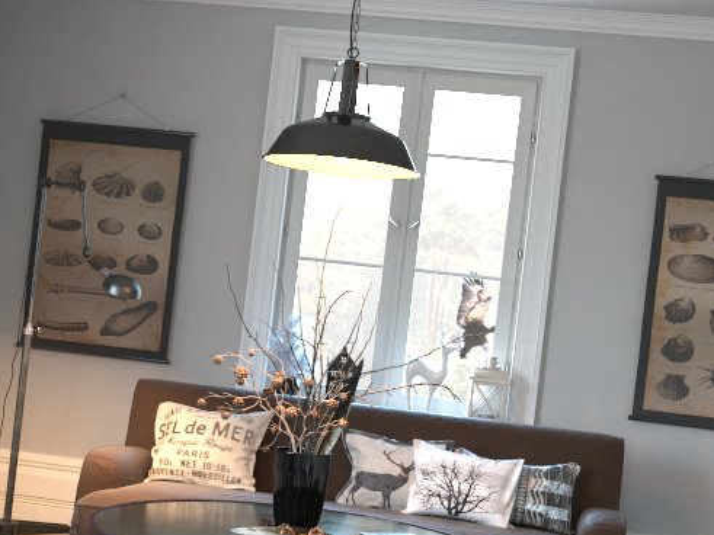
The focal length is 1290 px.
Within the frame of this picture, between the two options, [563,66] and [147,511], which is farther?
[563,66]

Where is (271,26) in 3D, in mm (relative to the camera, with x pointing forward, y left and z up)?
(6313, 418, 1169)

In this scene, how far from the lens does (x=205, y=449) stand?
5.36 m

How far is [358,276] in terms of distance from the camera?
245 inches

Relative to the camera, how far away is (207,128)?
633cm

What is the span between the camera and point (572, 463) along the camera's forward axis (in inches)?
212

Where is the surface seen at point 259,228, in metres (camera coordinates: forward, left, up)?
(6.23, 0.47, 0.19)

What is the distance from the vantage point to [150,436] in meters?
5.62

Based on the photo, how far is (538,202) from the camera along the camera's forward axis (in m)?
6.07

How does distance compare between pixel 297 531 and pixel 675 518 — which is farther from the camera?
pixel 675 518

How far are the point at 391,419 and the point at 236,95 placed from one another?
1845 mm

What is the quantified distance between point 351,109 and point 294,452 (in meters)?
1.11

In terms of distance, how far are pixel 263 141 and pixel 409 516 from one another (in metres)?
2.10

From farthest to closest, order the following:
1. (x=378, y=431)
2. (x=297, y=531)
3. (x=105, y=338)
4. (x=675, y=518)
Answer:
(x=105, y=338) → (x=675, y=518) → (x=378, y=431) → (x=297, y=531)

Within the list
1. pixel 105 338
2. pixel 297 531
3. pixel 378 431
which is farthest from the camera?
pixel 105 338

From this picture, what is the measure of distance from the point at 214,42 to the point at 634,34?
2009mm

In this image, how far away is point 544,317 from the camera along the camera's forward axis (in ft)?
19.7

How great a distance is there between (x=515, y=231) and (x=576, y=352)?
638mm

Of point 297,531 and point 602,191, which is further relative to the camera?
point 602,191

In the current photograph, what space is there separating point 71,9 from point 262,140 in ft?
3.89

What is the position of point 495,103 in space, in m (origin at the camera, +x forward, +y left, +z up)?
(6.18, -0.66, 0.78)

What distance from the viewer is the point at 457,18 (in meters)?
6.17

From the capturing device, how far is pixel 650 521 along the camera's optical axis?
5.93 metres
